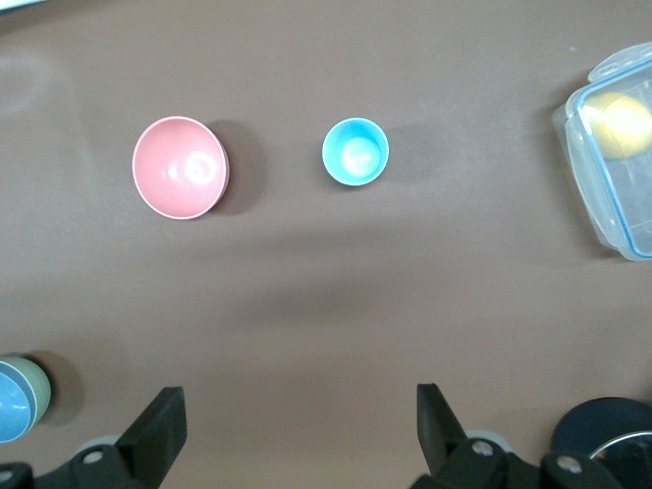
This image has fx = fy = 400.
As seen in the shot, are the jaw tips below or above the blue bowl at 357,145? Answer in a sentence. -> In the shot, the jaw tips are below the blue bowl at 357,145.
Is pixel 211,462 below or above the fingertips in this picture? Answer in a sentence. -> In the picture, pixel 211,462 is below the fingertips.
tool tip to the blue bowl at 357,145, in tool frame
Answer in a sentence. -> You'd move 0.053 meters to the right, 0.151 meters up and 0.381 meters forward.
